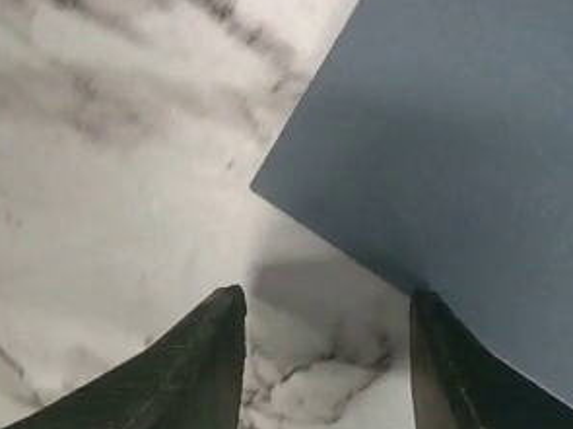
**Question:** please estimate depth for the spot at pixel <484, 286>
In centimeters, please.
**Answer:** 14.6

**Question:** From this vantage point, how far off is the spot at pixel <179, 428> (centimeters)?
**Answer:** 9.5

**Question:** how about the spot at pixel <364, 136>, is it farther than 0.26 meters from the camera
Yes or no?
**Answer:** No.

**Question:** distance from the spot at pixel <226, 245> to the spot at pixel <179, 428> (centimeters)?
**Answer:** 6.7

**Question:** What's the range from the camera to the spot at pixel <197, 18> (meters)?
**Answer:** 0.142

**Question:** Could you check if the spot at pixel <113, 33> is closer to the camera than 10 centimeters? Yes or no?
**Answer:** No.

